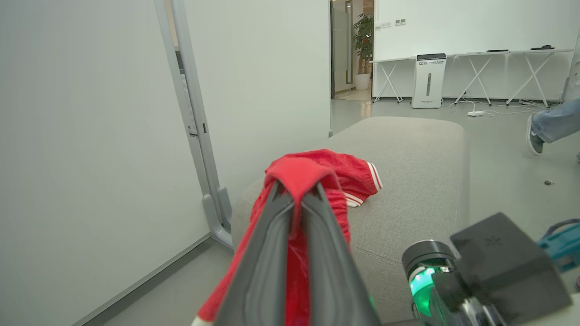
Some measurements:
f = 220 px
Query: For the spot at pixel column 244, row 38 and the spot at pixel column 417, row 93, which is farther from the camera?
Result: the spot at pixel column 417, row 93
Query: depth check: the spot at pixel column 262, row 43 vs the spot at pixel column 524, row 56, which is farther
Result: the spot at pixel column 524, row 56
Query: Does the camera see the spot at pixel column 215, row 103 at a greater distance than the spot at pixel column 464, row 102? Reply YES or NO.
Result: NO
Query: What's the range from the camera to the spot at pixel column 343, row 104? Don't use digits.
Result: three hundred forty-three centimetres
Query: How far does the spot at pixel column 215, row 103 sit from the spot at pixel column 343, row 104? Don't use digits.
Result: two hundred ninety-one centimetres
